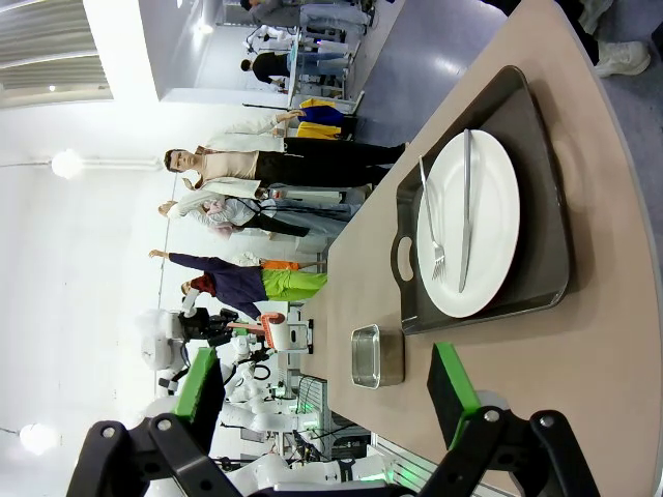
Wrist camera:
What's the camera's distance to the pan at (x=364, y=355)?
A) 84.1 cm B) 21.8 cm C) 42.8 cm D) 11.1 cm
A
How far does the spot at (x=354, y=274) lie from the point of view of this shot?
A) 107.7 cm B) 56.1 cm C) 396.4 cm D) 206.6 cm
A
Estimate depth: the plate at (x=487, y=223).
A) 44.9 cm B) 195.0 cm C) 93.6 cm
A
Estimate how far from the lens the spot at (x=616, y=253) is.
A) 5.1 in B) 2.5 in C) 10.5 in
C
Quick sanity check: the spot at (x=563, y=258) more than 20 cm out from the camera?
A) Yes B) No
A
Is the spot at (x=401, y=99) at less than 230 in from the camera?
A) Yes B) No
A
